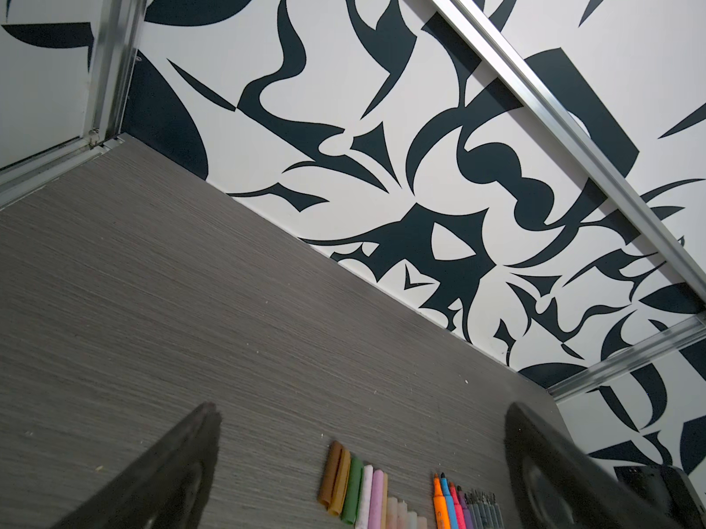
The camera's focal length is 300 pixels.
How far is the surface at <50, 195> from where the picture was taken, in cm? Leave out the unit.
33.5
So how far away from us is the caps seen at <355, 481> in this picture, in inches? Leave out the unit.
13.4
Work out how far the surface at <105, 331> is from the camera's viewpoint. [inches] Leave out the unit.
11.5
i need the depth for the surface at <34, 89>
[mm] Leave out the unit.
347
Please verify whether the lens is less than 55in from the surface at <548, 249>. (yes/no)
yes
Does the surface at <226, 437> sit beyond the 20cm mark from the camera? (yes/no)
yes
